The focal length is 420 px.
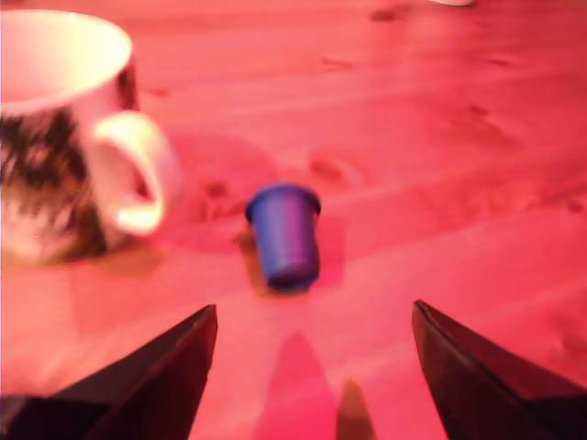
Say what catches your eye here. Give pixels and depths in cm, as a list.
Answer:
- dark blue coffee capsule (285, 234): 17.5 cm
- patterned coffee cup (65, 137): 14.4 cm

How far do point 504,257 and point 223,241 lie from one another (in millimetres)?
143

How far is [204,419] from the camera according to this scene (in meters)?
0.145

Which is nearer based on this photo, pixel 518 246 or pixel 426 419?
pixel 426 419

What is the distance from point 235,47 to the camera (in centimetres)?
36.5

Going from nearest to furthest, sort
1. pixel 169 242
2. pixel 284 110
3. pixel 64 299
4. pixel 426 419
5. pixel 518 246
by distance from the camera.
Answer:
pixel 426 419, pixel 64 299, pixel 169 242, pixel 518 246, pixel 284 110

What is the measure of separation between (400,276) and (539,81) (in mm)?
286

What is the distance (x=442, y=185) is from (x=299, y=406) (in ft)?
0.524

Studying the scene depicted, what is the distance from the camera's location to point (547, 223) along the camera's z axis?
23.6 centimetres

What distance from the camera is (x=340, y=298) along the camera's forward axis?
0.610 feet

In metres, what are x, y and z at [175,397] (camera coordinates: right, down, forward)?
(-0.029, 0.043, 0.102)

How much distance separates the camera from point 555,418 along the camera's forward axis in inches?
2.65

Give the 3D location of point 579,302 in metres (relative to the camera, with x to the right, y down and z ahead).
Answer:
(0.135, 0.039, 0.197)

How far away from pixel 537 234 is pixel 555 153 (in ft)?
0.309

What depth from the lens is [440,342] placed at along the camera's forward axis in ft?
0.351

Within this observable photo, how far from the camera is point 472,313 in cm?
18.7

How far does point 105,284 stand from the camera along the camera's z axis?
180mm

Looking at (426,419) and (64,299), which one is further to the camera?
(64,299)
